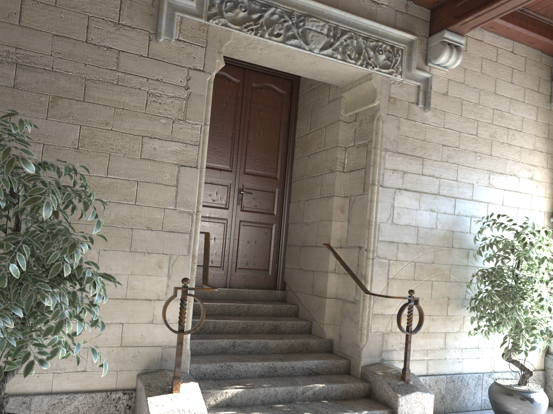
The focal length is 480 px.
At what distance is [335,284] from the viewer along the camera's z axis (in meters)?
3.82

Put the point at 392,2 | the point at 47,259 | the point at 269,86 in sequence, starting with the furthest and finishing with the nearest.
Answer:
the point at 269,86
the point at 392,2
the point at 47,259

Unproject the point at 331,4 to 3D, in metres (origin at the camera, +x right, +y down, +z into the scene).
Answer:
(0.39, -1.58, 3.37)

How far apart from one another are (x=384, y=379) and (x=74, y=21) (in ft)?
9.51

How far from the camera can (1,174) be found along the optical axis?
6.59 ft

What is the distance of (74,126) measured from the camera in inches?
104

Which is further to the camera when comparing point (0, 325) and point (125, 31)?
point (125, 31)

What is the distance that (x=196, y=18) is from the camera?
2.92 meters

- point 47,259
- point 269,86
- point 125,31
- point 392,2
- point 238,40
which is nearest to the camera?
point 47,259

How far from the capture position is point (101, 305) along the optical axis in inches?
106

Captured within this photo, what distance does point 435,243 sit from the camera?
12.4 feet

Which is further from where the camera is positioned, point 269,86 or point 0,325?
point 269,86

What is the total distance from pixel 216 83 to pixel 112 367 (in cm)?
262

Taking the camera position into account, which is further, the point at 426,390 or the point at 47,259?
the point at 426,390

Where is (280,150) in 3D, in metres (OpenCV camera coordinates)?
(0.04, -0.74, 4.52)

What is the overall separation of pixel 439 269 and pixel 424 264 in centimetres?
17

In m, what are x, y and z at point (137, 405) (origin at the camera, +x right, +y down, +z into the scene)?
(-0.78, 0.99, 2.67)

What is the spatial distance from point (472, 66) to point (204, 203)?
8.31 ft

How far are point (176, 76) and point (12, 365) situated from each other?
1.85 meters

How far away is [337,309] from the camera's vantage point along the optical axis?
12.4ft

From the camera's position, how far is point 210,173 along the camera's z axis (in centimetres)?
422

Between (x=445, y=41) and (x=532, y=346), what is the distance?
2.31 meters

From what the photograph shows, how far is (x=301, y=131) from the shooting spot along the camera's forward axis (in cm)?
446
